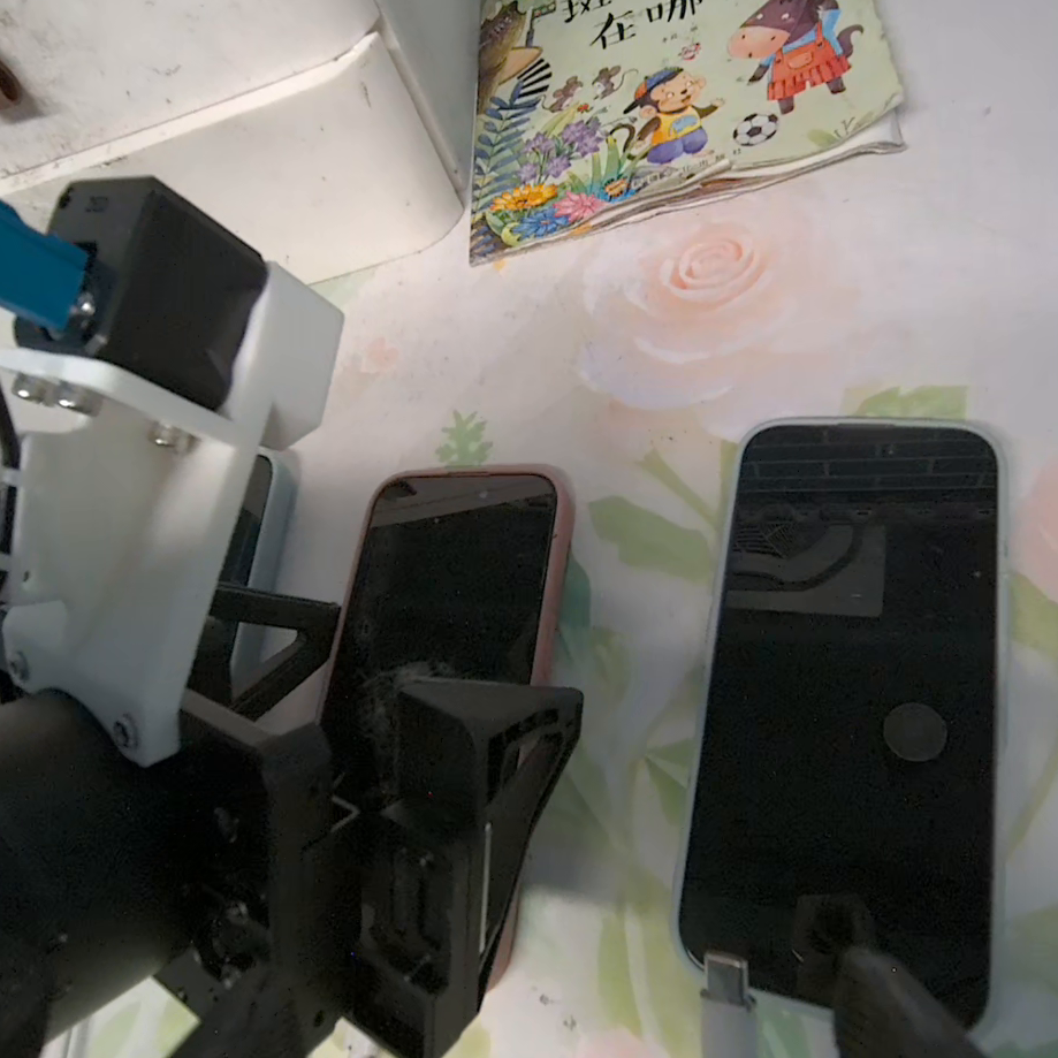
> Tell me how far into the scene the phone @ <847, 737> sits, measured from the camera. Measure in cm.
20.1 cm
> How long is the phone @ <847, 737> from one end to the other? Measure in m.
0.144 m
